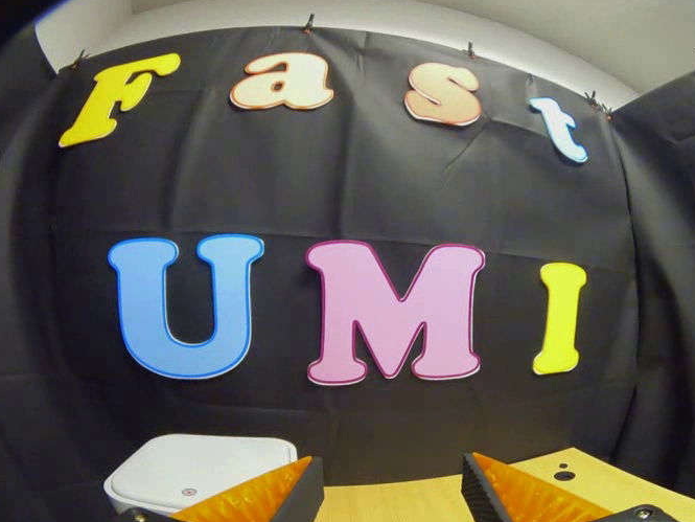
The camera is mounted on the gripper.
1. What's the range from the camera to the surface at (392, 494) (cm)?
57.9 centimeters
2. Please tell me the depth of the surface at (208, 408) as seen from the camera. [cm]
58.8 centimeters
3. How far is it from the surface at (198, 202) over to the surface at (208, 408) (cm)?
47.2 centimeters
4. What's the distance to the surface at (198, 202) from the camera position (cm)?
62.4 centimeters
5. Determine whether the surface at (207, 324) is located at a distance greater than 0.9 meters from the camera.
No
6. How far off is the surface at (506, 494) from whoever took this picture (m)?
0.085 meters
